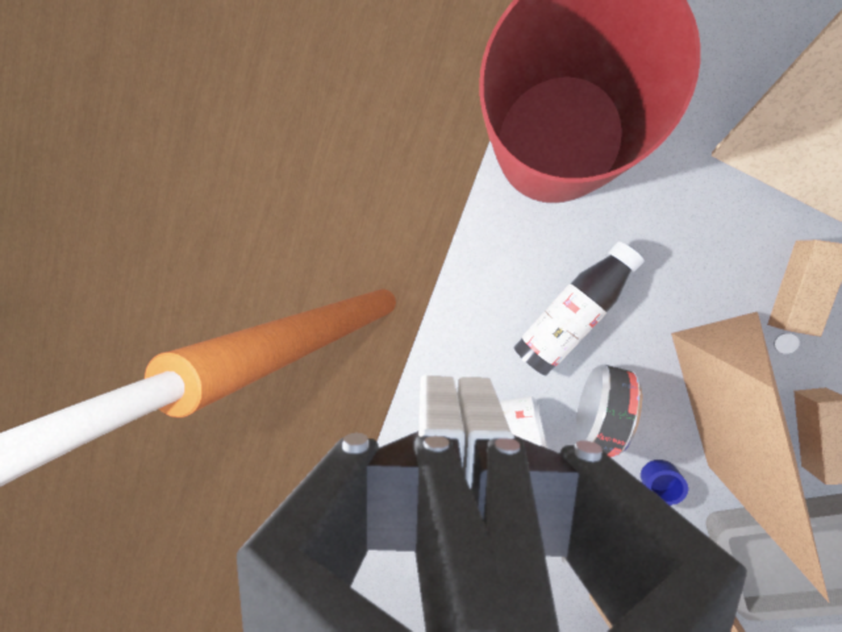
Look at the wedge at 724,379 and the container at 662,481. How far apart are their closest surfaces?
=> 28mm
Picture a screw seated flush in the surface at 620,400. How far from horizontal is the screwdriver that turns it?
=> 58 deg
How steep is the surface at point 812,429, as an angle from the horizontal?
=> 90 deg
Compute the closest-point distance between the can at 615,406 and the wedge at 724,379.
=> 49mm
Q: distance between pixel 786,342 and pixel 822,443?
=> 93mm
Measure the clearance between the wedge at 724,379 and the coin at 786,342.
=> 6mm
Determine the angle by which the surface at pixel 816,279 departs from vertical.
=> 90 deg
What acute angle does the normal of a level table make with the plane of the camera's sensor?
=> 74 deg
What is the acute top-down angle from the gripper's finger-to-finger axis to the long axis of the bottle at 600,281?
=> 54 deg
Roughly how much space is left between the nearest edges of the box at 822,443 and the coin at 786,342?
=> 38mm
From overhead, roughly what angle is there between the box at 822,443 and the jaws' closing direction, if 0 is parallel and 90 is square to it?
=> 76 deg
